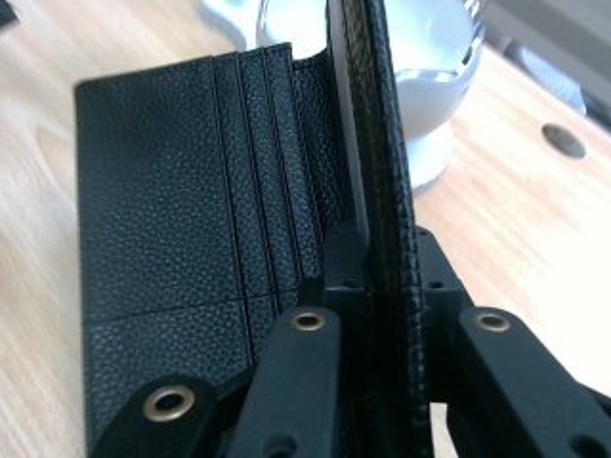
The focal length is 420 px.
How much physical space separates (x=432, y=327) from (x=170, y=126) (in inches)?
4.79

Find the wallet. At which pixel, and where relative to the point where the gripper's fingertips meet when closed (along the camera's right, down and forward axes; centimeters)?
(176, 191), offset (-6.3, -2.1, 3.6)

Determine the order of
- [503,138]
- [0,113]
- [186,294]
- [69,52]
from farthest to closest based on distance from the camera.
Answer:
[503,138] → [69,52] → [0,113] → [186,294]

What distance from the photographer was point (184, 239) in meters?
0.141

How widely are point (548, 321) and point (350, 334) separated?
0.721 feet

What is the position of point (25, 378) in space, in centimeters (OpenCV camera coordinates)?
(-10.3, 5.6, 16.2)

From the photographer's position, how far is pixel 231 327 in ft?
0.428

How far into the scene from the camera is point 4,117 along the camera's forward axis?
23.6cm

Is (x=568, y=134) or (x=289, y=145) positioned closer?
(x=289, y=145)

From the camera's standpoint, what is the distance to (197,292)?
0.440 feet

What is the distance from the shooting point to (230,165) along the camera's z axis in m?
0.150

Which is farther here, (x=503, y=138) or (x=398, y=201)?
(x=503, y=138)

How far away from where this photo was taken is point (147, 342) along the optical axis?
12.9cm

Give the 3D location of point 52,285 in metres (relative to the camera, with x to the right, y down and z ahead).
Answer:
(-0.108, 0.024, 0.186)

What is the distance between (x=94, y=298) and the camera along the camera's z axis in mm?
135

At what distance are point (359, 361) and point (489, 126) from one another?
35.2 cm

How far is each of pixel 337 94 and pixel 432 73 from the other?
88mm

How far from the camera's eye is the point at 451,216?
0.280 m
